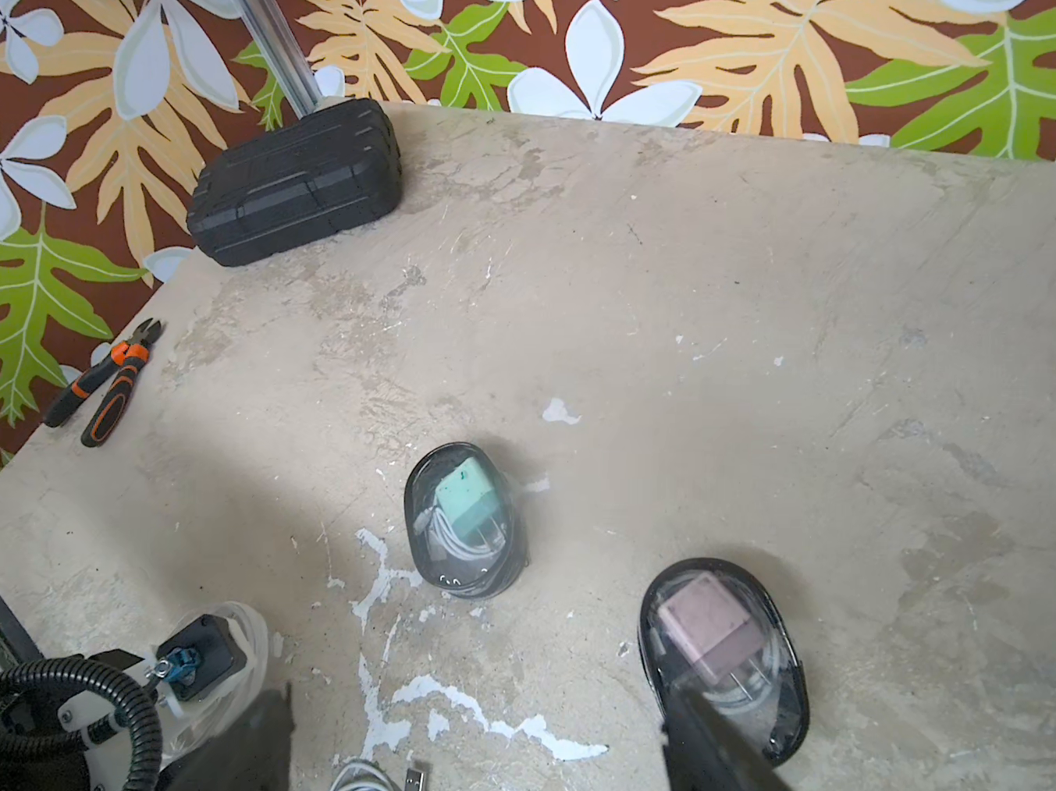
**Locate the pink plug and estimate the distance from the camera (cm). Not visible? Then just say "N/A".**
(705,631), 29.1 cm

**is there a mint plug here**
yes

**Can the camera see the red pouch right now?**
no

